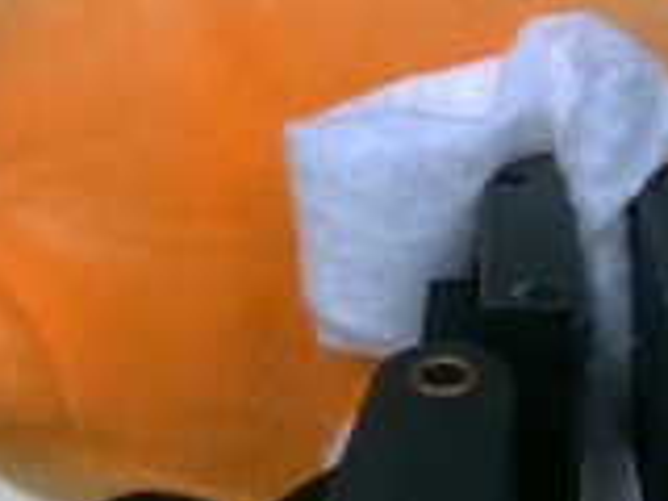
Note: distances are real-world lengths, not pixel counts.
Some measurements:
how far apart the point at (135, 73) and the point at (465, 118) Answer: 42 millimeters.
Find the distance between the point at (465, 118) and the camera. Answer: 88 millimeters.
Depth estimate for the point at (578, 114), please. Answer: 89 millimeters.
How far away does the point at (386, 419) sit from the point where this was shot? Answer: 66 millimeters.
